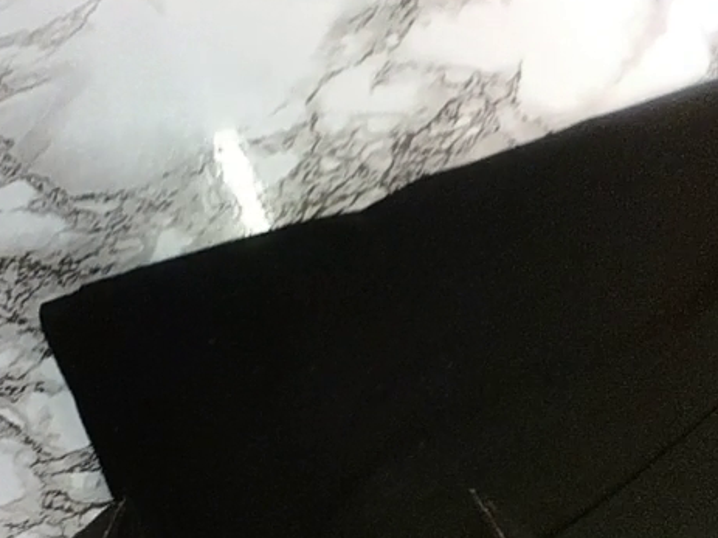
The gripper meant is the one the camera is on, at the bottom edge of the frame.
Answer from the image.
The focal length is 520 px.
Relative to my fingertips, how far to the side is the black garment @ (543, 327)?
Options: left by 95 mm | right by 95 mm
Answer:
right by 95 mm
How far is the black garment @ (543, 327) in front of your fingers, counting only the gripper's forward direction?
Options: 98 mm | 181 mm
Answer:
98 mm
